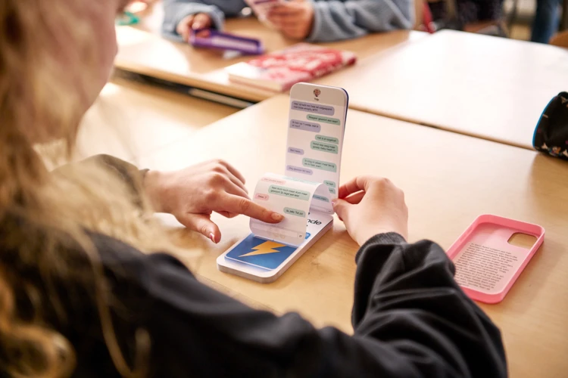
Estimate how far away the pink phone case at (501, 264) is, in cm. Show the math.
Opposite edges: (526, 222), (472, 299)
True size parallel to the image plane ≈ 13.8 cm
Size in pixels = √((526 − 472)² + (299 − 222)²) = 94 px
Focal length ≈ 580 px
Depth = focal length × true size / size in pixels = 580 × 13.8 / 94 = 85.1 cm
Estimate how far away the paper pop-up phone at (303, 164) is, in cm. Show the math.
Opposite edges: (341, 87), (257, 281)
True size parallel to the image plane ≈ 33.4 cm
Size in pixels = √((341 − 257)² + (281 − 87)²) = 211 px
Depth = focal length × true size / size in pixels = 580 × 33.4 / 211 = 91.8 cm
